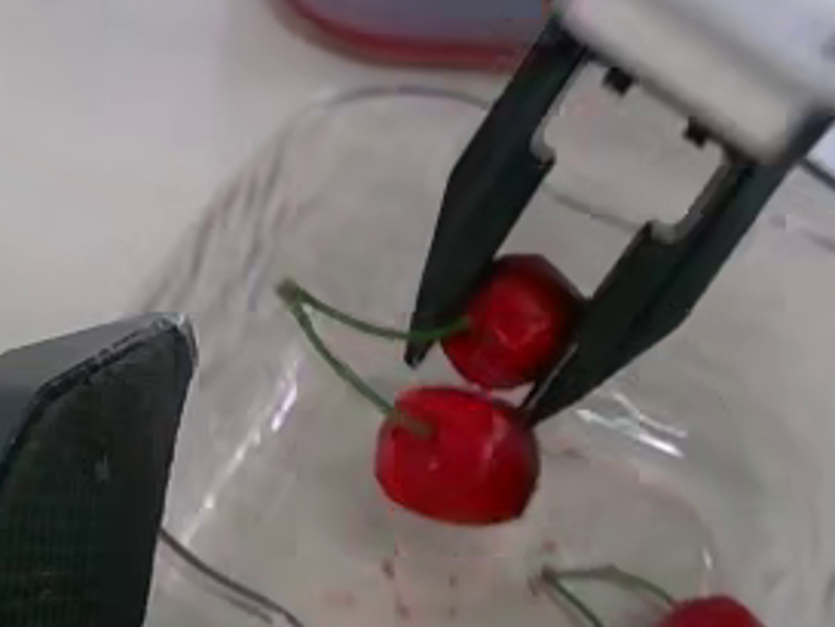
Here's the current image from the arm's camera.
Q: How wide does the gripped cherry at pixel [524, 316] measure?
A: 0.8 in
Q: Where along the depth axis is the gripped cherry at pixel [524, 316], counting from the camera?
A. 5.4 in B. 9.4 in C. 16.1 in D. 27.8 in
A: B
